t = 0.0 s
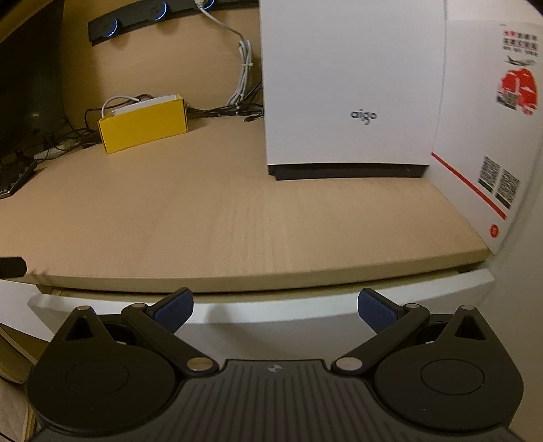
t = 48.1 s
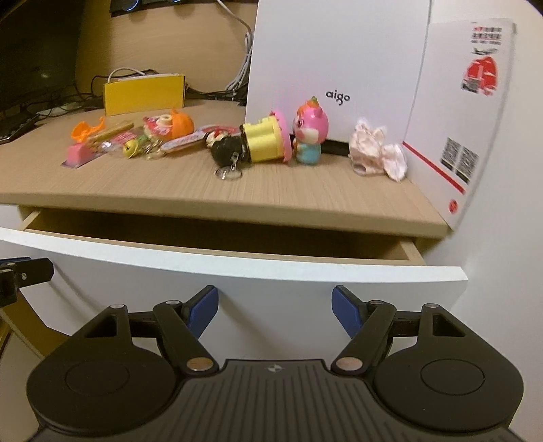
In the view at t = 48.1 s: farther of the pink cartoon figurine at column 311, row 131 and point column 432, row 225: The pink cartoon figurine at column 311, row 131.
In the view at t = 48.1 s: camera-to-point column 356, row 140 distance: 9.8 inches.
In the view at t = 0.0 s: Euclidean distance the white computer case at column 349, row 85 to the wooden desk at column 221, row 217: 8.1 inches.
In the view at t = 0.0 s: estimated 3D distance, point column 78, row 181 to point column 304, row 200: 16.2 inches.
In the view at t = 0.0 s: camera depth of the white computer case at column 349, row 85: 9.6 inches.
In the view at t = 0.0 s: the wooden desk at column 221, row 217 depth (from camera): 9.7 inches.
